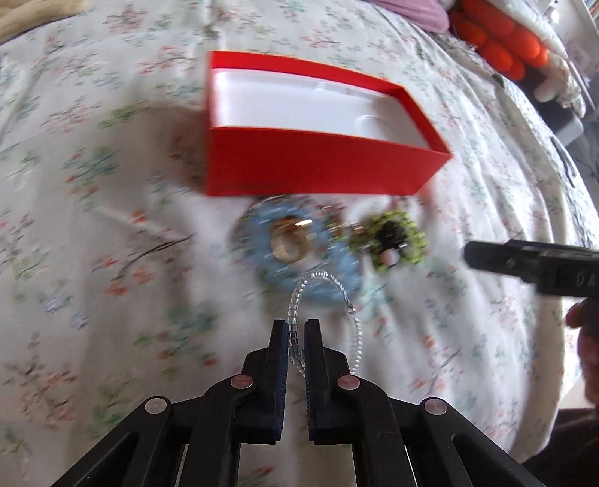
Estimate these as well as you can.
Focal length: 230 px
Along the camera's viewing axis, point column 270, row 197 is eighteen centimetres out.
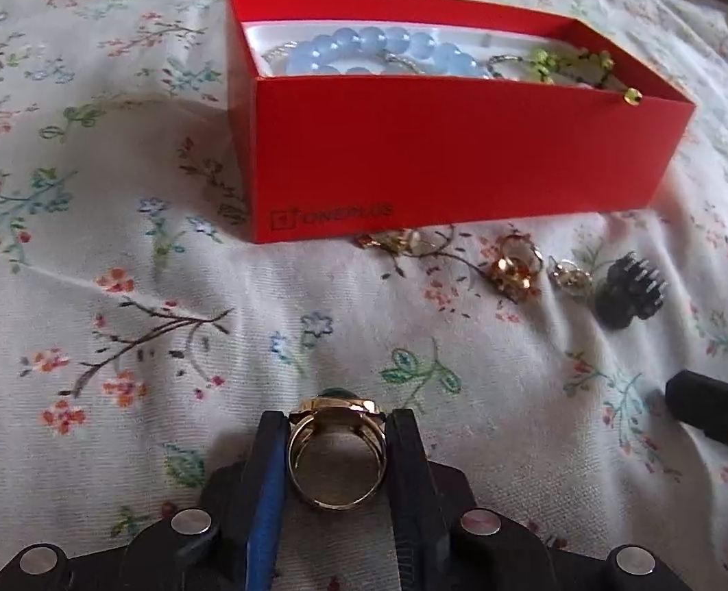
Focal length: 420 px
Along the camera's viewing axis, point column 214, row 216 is sixteen centimetres out.
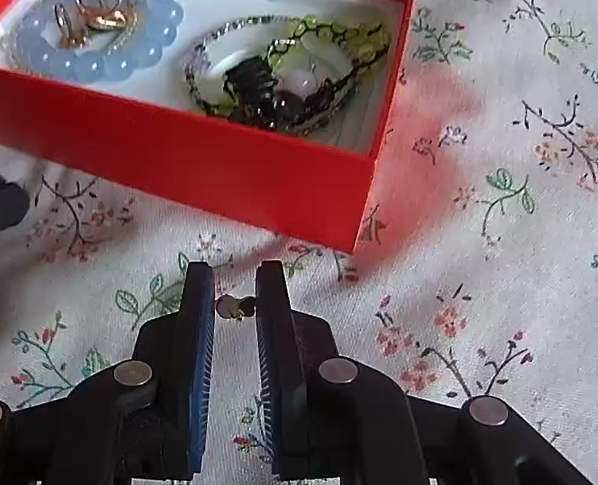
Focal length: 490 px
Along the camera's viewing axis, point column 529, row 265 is sixteen centimetres out.
